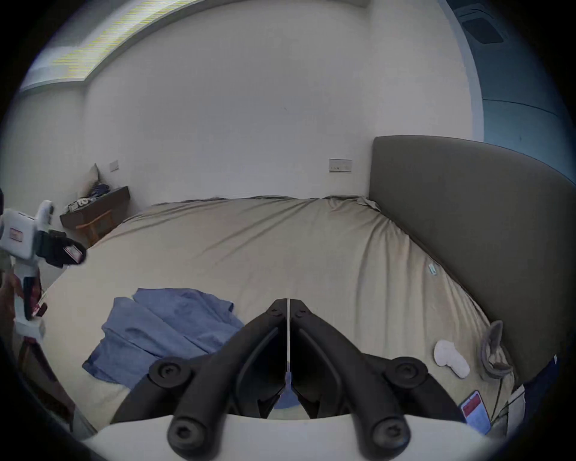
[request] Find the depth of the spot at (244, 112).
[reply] Estimated at 994 millimeters.
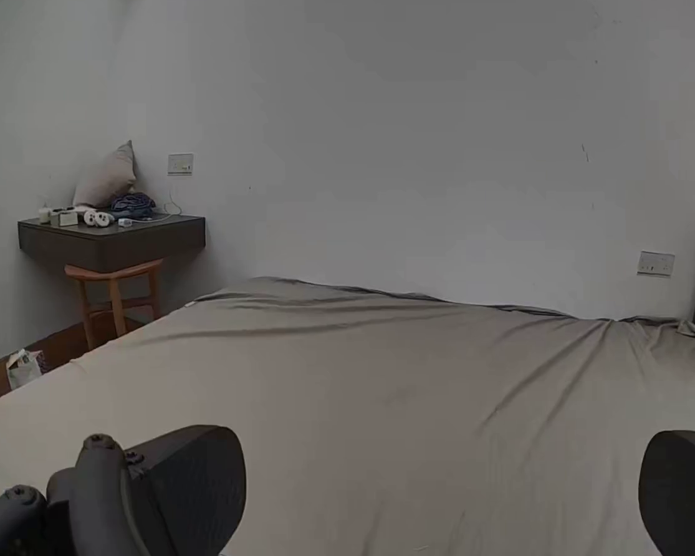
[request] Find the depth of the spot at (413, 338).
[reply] Estimated at 1017 millimeters.
